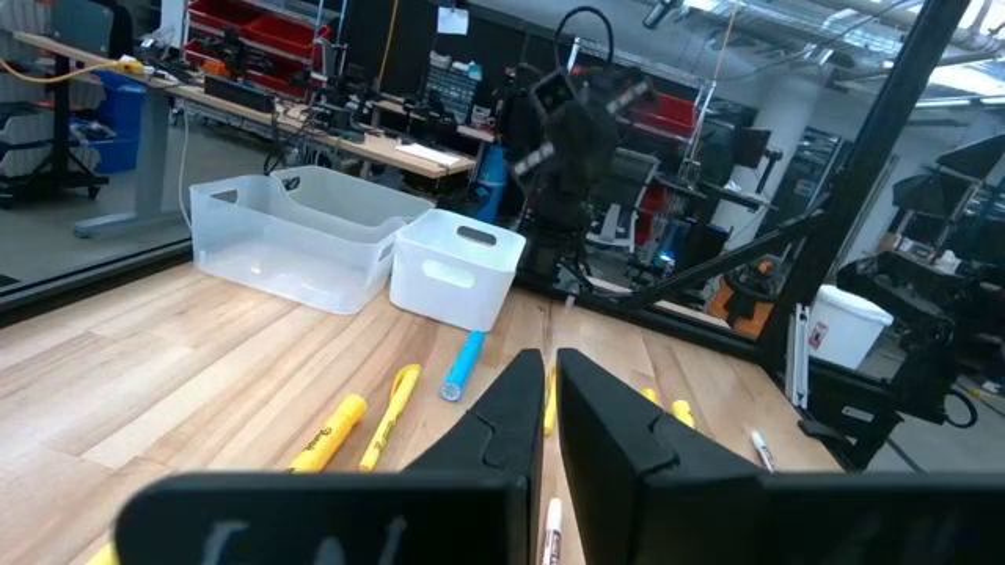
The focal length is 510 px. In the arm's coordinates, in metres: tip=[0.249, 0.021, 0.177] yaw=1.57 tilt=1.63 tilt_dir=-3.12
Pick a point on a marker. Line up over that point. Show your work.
Marker: pixel (405, 377)
Spot straight below the gripper: below the picture
Offset right in the picture ≈ -0.047 m
Offset up in the picture ≈ 0.290 m
Picture right, in the arm's axes = (cos(yaw), sin(yaw)) = (cos(1.57), sin(1.57)) = (0.001, 1.000)
Picture up, in the arm's axes = (-sin(yaw), cos(yaw)) = (-1.000, 0.001)
Move = offset right · picture right + offset up · picture up = -0.047 · (0.001, 1.000) + 0.290 · (-1.000, 0.001) = (-0.290, -0.047) m
Goal = tip + move = (0.249, 0.021) + (-0.290, -0.047) = (-0.041, -0.026) m
Length of the move = √((-0.290)² + (-0.047)²) = 0.294 m
Lined up before the move (within 0.02 m)? 0.294 ≥ 0.02, so no
